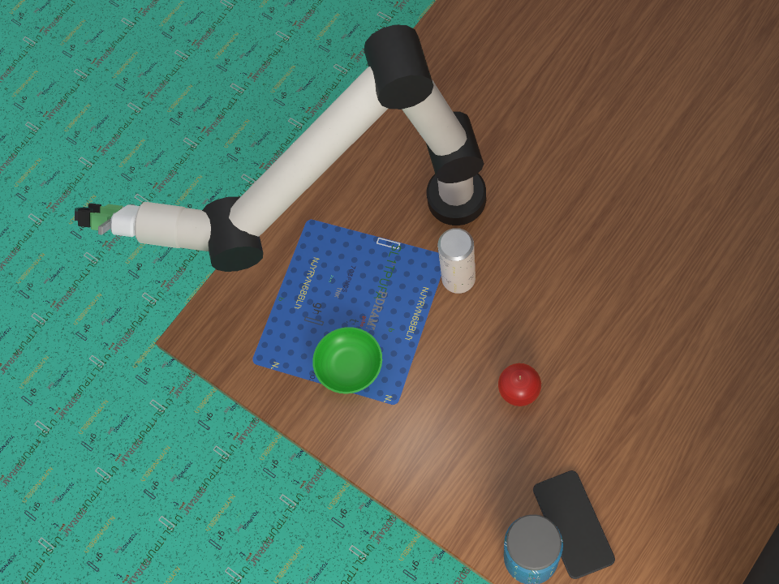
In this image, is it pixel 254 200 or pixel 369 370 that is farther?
pixel 369 370

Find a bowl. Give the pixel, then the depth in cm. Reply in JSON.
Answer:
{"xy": [347, 360], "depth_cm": 167.6}

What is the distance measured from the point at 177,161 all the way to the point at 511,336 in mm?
1239

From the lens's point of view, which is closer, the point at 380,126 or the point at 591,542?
the point at 591,542

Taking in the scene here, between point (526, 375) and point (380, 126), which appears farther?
point (380, 126)

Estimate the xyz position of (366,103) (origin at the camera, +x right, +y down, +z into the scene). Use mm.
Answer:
(-30, -241, 1388)

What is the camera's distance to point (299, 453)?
2316 millimetres

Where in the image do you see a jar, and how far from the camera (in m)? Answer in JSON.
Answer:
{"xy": [532, 549], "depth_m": 1.415}

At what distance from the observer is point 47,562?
227.6cm

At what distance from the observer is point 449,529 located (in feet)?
5.15

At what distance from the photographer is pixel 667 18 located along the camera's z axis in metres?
1.86

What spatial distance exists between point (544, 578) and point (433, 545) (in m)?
0.75

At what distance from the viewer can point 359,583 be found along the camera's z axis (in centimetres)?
220.1

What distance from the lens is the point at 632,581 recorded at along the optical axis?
1.52 meters

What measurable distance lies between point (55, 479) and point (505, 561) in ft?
3.98

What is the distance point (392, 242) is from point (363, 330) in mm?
168

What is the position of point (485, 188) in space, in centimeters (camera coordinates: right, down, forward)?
(15.4, -16.5, 173.7)

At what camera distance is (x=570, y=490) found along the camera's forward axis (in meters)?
1.57

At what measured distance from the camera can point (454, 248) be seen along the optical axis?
1.59 m
